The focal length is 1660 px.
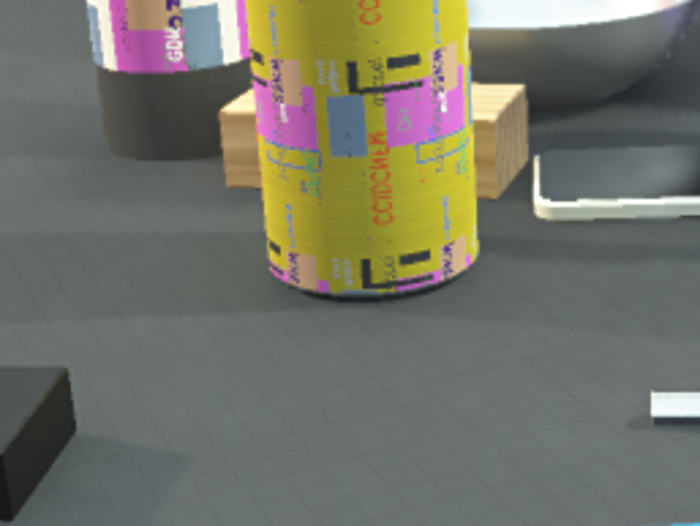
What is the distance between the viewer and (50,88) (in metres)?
0.87

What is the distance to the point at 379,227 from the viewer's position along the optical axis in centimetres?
54.5

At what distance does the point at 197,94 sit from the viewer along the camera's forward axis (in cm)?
72.0

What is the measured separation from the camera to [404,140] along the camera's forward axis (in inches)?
21.13
